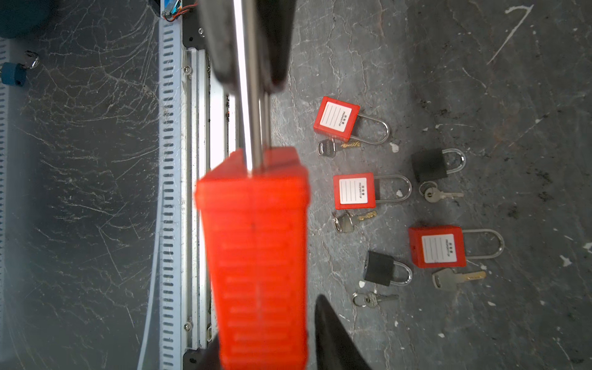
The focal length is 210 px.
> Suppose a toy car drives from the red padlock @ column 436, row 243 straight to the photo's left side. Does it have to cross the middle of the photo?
yes
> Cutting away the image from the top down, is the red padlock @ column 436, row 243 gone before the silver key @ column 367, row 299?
yes
